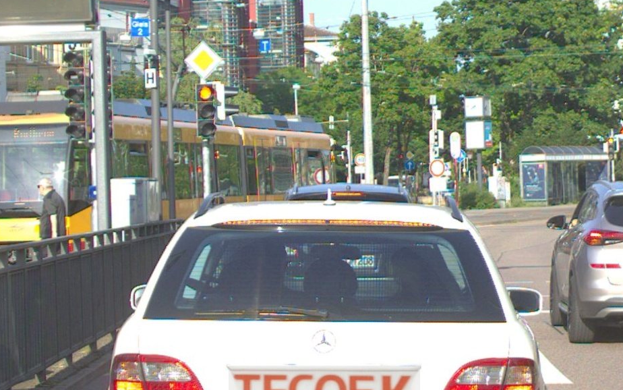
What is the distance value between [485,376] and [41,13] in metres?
12.8

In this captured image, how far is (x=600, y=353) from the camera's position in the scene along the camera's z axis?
21.8 metres

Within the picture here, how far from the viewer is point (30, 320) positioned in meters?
14.4

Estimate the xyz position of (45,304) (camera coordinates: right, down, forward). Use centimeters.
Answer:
(-173, 71, 1512)

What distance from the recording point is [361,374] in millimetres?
8807

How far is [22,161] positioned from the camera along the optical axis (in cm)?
4680

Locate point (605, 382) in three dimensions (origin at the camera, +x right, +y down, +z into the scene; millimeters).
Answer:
(2391, 1514, 18681)

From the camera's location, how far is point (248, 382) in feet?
27.4

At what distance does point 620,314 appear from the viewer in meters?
22.5

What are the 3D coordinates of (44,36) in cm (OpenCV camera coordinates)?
(-236, -139, 2051)

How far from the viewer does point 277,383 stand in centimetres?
912

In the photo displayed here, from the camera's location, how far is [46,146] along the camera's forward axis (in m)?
48.6

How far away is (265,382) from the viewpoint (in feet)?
27.3
